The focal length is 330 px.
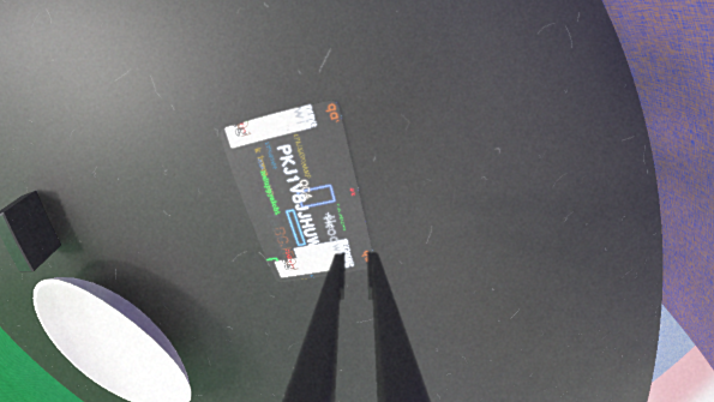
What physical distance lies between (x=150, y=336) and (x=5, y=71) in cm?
19.5

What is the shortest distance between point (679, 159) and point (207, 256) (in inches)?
18.94

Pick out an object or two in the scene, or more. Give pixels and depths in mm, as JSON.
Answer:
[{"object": "block", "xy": [27, 232], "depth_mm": 129}, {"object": "bowl", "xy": [112, 342], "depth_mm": 199}, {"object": "card", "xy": [300, 190], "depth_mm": 145}]

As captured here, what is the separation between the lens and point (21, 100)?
0.376 feet

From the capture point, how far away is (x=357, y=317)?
0.598ft

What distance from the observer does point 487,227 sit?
0.157 m

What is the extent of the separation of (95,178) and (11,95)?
93 mm

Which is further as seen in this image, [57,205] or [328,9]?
[57,205]

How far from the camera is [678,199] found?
28.5 cm

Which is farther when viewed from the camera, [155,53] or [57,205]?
[57,205]

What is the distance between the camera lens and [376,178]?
0.472 ft

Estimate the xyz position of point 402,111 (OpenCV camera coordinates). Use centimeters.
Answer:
(1.9, -3.7, 13.1)

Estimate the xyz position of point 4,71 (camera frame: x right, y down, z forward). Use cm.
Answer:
(-22.1, -8.2, 10.4)

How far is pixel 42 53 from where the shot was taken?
0.105 metres

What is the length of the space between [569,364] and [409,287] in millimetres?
198

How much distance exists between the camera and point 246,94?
126 mm

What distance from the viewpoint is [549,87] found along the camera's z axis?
125mm
